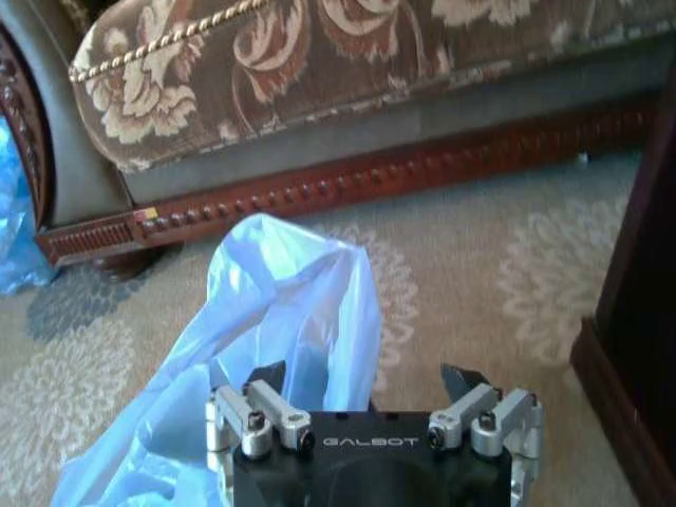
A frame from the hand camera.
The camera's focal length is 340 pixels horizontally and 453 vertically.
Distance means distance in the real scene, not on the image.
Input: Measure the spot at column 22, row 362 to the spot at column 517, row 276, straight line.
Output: 43.6 in
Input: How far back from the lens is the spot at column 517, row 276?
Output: 26.3 in
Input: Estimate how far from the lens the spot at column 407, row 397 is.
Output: 22.2 in
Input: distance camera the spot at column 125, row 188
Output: 30.8 in
